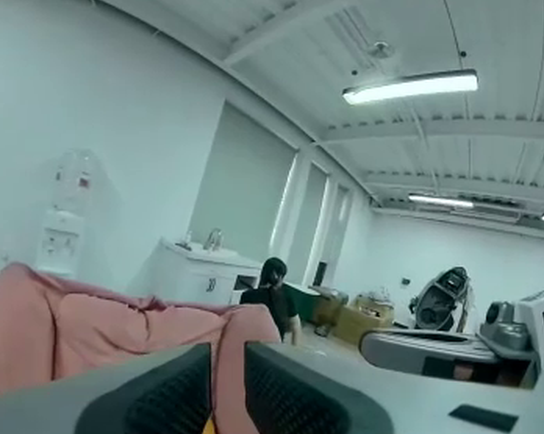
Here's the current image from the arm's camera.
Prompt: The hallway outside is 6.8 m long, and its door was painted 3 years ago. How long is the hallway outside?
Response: The hallway outside is 6.8 m long.

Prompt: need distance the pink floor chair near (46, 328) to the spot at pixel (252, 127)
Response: 3.2 metres

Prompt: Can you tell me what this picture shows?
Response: It shows a tilted, wide-angle view of a white room with a pink padded seat in front, a dark-haired person near a sink cabinet, and black gripper fingers at the bottom edge.

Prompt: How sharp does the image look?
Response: Somewhat soft and blurry

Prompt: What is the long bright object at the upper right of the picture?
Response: It is a ceiling light fixture that is switched on.

